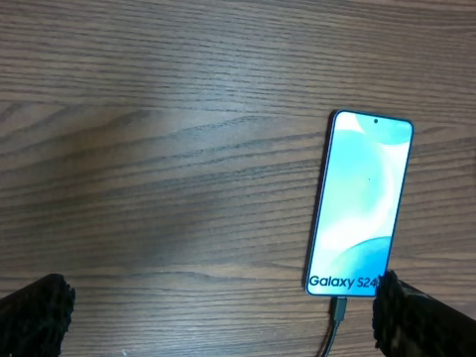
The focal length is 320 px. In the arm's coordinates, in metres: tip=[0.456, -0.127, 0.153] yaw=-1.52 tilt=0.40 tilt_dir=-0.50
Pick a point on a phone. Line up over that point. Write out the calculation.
Phone: pixel (368, 145)
Spot straight below the gripper: (182, 198)
Error right in the picture: about 0.152 m
Error up in the picture: about 0.042 m
Picture right, in the arm's axes = (cos(yaw), sin(yaw)) = (cos(-1.52), sin(-1.52)) = (0.051, -0.999)
Picture up, in the arm's axes = (-sin(yaw), cos(yaw)) = (0.999, 0.051)
Move = error right * picture right + error up * picture up = 0.152 * (0.051, -0.999) + 0.042 * (0.999, 0.051) = (0.050, -0.150) m
Goal = tip + move = (0.456, -0.127) + (0.050, -0.150) = (0.506, -0.277) m
Length of the move = sqrt(0.050^2 + (-0.150)^2) = 0.158 m
Lined up before the move (within 0.02 m)? 0.158 >= 0.02, so no
